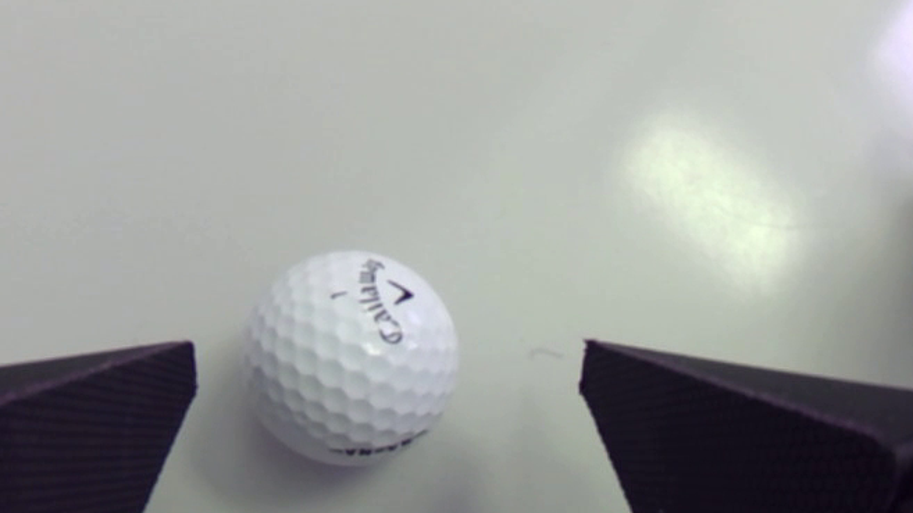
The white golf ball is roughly 4.0 cm across.
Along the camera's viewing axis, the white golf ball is 10.6 cm out.
